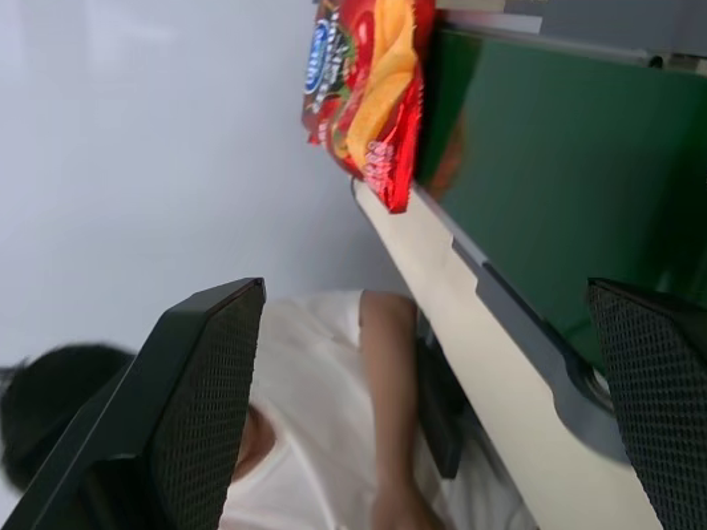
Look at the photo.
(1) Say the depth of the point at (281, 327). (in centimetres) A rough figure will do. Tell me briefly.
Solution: Somewhere near 79 cm.
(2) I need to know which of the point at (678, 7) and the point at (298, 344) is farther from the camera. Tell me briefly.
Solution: The point at (298, 344) is more distant.
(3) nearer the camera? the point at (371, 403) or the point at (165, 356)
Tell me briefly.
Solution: It's the point at (165, 356).
